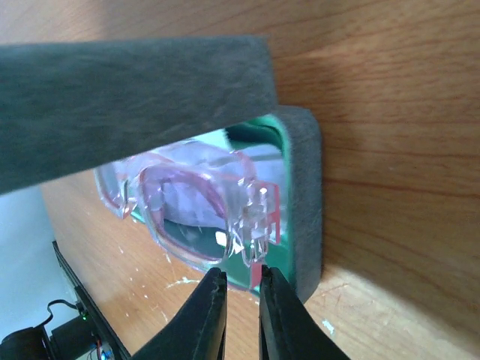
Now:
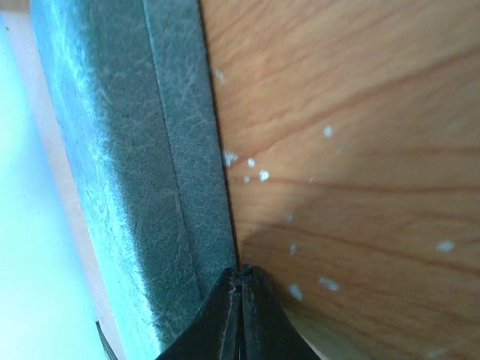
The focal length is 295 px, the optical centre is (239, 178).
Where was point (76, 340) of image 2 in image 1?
[35, 256]
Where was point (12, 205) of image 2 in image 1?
out of view
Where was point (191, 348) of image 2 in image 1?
on the gripper
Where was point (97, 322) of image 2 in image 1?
[56, 242]
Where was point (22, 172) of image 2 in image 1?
out of view
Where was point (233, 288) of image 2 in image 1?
on the gripper
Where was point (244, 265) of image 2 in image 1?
on the gripper
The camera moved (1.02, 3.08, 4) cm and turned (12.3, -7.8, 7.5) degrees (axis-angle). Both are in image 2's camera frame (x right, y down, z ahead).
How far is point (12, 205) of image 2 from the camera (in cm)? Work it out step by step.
Match in image 1: out of view, so can't triangulate
Estimated depth: about 59.5 cm
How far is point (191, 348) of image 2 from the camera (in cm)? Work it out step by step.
Match in image 1: it moves with the camera, so can't triangulate
Estimated depth: about 5.1 cm
